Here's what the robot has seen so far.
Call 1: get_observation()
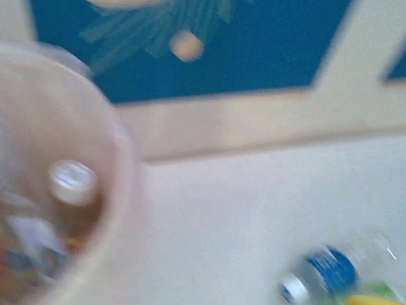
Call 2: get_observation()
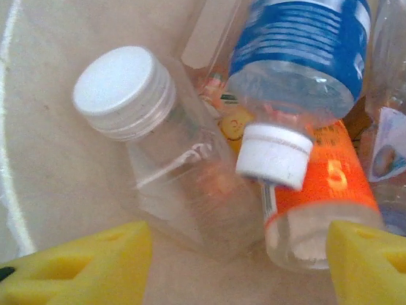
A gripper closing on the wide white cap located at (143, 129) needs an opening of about 3.8 cm.
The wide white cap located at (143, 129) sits 12.1 cm from the camera.
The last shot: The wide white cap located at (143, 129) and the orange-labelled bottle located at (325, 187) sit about 8.5 cm from each other.
